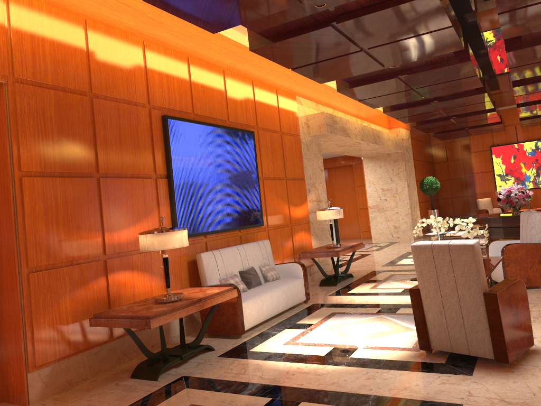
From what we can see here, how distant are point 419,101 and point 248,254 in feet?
19.7

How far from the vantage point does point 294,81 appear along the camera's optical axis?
8.90 meters

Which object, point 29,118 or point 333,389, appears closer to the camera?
point 333,389

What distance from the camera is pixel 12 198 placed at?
384cm

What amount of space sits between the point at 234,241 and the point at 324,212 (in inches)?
78.4

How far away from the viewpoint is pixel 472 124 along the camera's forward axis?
553 inches

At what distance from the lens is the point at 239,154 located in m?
6.74

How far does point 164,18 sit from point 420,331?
455 centimetres

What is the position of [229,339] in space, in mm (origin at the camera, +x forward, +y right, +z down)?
(5123, -448, 1694)

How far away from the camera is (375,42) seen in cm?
581

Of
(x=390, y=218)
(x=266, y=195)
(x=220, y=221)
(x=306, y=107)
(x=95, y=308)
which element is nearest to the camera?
(x=95, y=308)

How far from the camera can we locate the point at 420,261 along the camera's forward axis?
385 centimetres

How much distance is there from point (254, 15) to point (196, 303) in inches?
111

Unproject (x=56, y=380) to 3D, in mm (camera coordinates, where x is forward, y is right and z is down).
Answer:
(3984, -1823, 1668)

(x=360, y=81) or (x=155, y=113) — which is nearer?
(x=155, y=113)

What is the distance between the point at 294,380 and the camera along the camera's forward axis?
3.68m

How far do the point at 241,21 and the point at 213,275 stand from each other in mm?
2840

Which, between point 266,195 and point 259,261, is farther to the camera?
point 266,195

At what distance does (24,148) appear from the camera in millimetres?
3928

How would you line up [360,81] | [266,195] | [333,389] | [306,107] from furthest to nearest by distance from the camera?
[306,107]
[360,81]
[266,195]
[333,389]

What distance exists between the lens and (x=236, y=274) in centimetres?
580

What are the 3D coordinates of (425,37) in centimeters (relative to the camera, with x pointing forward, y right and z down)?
(581, 192, -182)

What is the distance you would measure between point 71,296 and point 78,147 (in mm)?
1371
